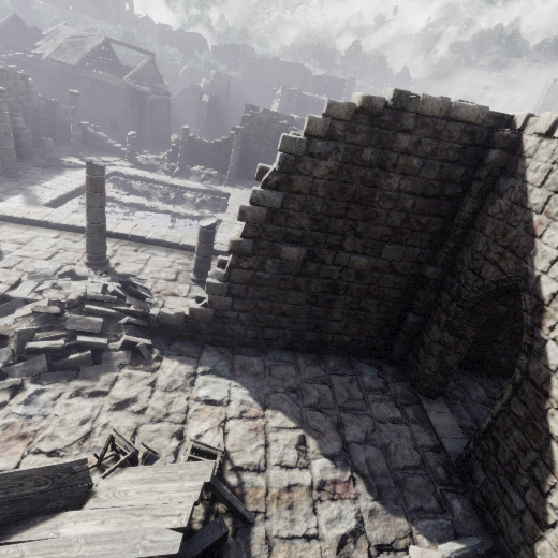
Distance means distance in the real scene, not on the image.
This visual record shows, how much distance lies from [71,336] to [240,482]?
4970mm

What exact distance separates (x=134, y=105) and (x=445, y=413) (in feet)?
115

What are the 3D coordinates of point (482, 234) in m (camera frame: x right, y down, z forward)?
(4.44, -0.99, 7.36)

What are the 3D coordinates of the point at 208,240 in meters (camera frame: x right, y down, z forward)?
(-2.31, -1.29, 11.32)

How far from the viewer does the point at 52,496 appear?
17.7 feet

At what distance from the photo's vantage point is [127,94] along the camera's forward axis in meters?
29.9

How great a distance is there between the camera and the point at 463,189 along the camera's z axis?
7638 mm

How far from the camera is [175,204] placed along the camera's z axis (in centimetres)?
1919

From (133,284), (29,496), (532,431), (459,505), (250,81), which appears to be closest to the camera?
(29,496)

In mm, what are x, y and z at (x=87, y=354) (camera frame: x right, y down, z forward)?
(-4210, 1639, 7765)

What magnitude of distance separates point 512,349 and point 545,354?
5.38 metres

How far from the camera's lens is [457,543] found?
601 cm

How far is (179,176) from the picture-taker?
76.1ft

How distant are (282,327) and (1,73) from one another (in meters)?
21.5

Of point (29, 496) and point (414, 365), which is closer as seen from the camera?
point (29, 496)

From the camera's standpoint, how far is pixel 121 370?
8.04 metres

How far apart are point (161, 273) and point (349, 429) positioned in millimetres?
7847

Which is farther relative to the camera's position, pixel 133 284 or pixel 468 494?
pixel 133 284

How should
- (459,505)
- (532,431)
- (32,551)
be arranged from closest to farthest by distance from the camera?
(32,551)
(532,431)
(459,505)

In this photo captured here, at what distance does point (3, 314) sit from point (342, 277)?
26.8ft

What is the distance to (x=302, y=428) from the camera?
25.2ft

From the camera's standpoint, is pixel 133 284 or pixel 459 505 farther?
pixel 133 284

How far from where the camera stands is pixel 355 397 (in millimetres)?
8704
